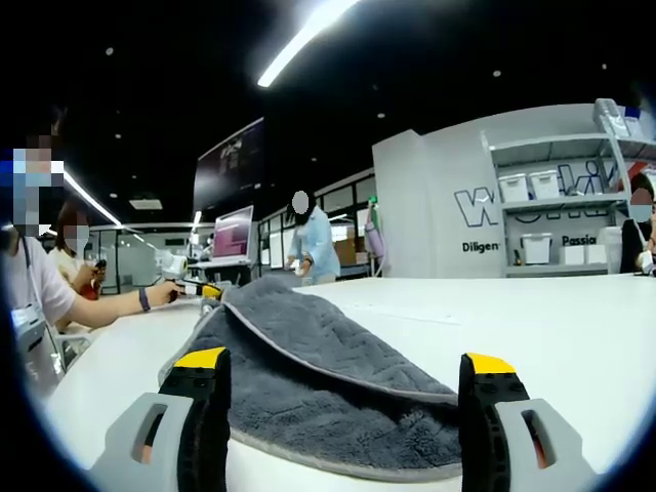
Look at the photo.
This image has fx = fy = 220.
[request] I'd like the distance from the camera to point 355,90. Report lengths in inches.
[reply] Approximately 79.1 inches.
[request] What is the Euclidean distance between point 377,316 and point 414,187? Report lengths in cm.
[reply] Approximately 260.3 centimetres.
